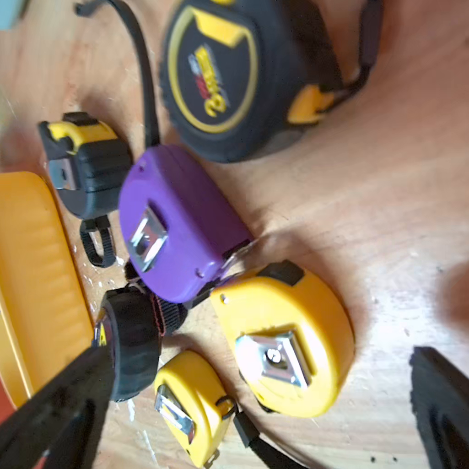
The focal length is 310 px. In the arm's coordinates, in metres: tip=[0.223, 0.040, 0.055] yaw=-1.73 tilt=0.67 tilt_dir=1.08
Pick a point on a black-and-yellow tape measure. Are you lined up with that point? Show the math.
Black-and-yellow tape measure: at (225, 65)
Spot straight below the gripper: (314, 314)
Offset right in the picture ≈ -0.027 m
Offset up in the picture ≈ 0.084 m
Picture right, in the arm's axes = (cos(yaw), sin(yaw)) = (cos(-1.73), sin(-1.73)) = (-0.159, -0.987)
Picture up, in the arm's axes = (-sin(yaw), cos(yaw)) = (0.987, -0.159)
Move = offset right × picture right + offset up × picture up = -0.027 × (-0.159, -0.987) + 0.084 × (0.987, -0.159) = (0.087, 0.013) m
Target = tip + move = (0.223, 0.040) + (0.087, 0.013) = (0.310, 0.053) m
Length of the move = √(0.087² + 0.013²) = 0.088 m
Lined up (within 0.02 m)? 0.088 ≥ 0.02, so no
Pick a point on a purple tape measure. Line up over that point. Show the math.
Purple tape measure: at (178, 223)
Spot straight below the gripper: (314, 314)
Offset right in the picture ≈ -0.066 m
Offset up in the picture ≈ 0.023 m
Picture right, in the arm's axes = (cos(yaw), sin(yaw)) = (cos(-1.73), sin(-1.73)) = (-0.159, -0.987)
Picture up, in the arm's axes = (-sin(yaw), cos(yaw)) = (0.987, -0.159)
Move = offset right × picture right + offset up × picture up = -0.066 × (-0.159, -0.987) + 0.023 × (0.987, -0.159) = (0.033, 0.061) m
Target = tip + move = (0.223, 0.040) + (0.033, 0.061) = (0.256, 0.101) m
Length of the move = √(0.033² + 0.061²) = 0.069 m
Already lined up (within 0.02 m)? 0.069 ≥ 0.02, so no
